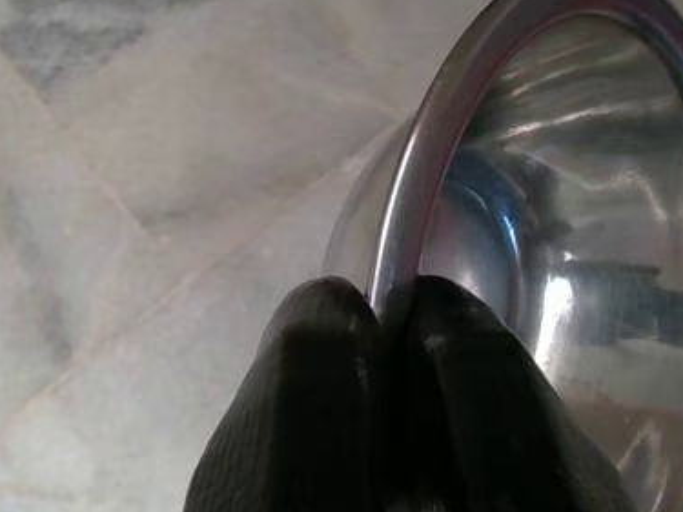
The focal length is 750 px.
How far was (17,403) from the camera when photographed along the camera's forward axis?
25.81 inches

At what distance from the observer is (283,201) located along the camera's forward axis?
0.676 meters

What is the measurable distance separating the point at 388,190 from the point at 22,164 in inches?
25.65

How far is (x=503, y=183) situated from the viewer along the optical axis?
176 mm

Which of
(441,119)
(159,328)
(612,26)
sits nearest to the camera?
(441,119)

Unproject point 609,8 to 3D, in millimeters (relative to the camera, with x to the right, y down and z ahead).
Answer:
(48, -44, 133)

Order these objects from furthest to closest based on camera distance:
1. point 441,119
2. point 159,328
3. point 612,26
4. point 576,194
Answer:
point 159,328 → point 576,194 → point 612,26 → point 441,119

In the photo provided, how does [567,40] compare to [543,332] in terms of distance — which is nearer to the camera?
[567,40]

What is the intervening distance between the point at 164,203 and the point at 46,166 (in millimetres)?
114

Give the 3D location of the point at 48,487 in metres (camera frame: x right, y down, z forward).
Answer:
(-0.262, 0.207, 0.652)

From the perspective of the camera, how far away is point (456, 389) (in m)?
0.070

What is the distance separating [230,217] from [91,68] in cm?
18.9

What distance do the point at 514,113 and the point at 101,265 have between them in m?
0.566

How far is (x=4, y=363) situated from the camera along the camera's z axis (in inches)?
25.87

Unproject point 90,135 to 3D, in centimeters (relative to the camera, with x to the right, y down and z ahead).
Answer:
(-23.0, -11.0, 67.1)

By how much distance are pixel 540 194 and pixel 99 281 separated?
555 millimetres

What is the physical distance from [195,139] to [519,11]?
594mm

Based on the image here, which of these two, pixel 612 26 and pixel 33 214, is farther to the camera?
pixel 33 214

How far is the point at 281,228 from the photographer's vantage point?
67.5 centimetres

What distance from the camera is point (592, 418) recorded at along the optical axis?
0.604 ft

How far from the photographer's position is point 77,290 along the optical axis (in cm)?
66.3

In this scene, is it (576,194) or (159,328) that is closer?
(576,194)

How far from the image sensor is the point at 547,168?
0.576 feet
